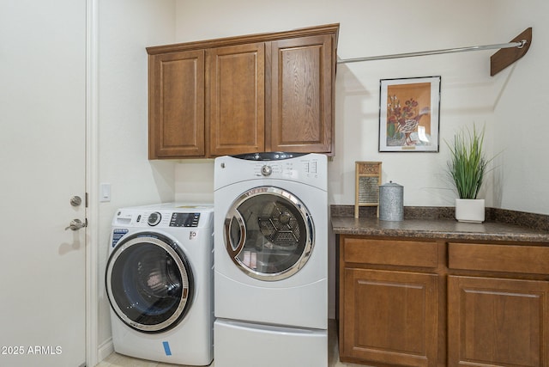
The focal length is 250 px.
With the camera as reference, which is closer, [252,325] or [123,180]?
[252,325]

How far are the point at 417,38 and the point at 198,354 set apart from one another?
9.43ft

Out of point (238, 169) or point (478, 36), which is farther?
point (478, 36)

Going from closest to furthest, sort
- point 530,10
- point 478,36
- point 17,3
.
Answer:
point 17,3, point 530,10, point 478,36

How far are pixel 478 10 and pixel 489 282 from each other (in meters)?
2.06

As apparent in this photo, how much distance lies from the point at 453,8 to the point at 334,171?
1.61 metres

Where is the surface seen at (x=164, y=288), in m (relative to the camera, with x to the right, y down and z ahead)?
(-0.73, 0.69, 1.64)

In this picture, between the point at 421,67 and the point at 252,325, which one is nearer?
the point at 252,325

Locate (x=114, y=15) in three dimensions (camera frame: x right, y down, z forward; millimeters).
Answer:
(-1150, -1208, 1778)

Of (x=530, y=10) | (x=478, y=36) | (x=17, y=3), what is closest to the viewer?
(x=17, y=3)

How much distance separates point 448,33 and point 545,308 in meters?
2.02

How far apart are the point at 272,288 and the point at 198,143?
1.22 m

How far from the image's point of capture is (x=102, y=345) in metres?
1.67

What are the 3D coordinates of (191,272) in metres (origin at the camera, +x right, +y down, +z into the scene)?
(-0.51, 0.55, 1.53)

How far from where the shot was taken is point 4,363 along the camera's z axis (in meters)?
1.20

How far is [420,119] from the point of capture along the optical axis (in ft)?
6.73

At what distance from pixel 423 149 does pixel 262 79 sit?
1421 millimetres

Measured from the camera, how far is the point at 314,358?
4.67 ft

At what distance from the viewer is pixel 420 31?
6.73 ft

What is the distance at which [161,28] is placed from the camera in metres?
2.29

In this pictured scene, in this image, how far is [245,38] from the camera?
1858mm

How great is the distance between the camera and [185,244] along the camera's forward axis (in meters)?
1.55

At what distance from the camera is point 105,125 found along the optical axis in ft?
5.61
